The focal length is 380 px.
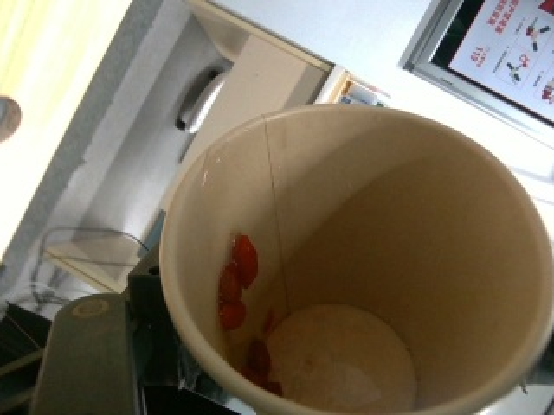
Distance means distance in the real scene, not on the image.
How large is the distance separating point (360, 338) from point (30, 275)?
173.7cm

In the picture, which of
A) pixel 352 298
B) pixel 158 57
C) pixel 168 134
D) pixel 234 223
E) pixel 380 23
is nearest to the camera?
pixel 234 223

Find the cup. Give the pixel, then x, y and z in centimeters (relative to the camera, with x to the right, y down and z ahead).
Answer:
(421,215), at (4.1, 0.2, 10.4)

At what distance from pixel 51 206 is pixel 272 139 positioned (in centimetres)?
159.2

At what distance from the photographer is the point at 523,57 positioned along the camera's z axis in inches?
50.06

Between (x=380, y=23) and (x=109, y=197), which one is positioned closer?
(x=380, y=23)

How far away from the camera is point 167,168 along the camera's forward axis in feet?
6.957

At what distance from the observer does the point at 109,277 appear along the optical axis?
152.5cm

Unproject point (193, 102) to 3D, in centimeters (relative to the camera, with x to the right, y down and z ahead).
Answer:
(-43.4, -54.8, 199.9)

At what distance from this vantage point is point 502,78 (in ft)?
4.220

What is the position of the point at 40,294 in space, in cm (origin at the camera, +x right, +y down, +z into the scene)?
(-100.4, 37.4, 167.1)

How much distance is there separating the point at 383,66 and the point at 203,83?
1.010m

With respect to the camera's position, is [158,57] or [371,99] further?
[158,57]

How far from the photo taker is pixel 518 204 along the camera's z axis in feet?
0.241

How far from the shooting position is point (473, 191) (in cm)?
8.5

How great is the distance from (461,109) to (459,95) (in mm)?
50

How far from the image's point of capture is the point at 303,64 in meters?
1.417

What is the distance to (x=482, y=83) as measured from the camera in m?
1.299
